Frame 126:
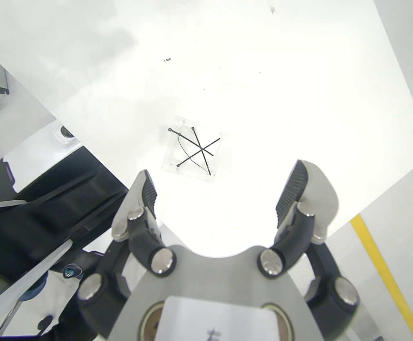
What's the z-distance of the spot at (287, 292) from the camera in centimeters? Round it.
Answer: 5
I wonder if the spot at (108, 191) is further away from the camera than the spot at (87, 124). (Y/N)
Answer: Y
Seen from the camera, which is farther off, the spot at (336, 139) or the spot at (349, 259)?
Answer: spot at (349, 259)
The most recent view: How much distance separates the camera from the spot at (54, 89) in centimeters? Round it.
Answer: 23
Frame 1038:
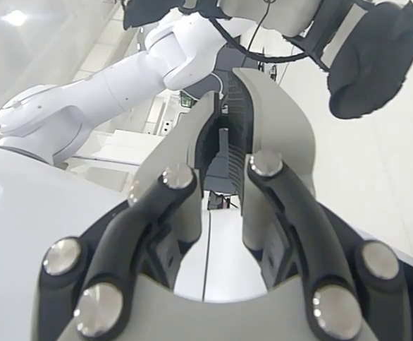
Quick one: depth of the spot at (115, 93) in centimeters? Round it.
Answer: 54
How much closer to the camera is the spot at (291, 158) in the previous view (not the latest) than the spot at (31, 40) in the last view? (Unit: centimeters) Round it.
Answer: 516
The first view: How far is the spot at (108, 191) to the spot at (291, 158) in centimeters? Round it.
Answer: 70
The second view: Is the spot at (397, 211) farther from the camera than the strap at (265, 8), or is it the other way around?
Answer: spot at (397, 211)
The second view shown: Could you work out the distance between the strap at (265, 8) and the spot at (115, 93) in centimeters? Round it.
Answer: 42
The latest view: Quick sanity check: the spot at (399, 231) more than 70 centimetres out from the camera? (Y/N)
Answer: Y
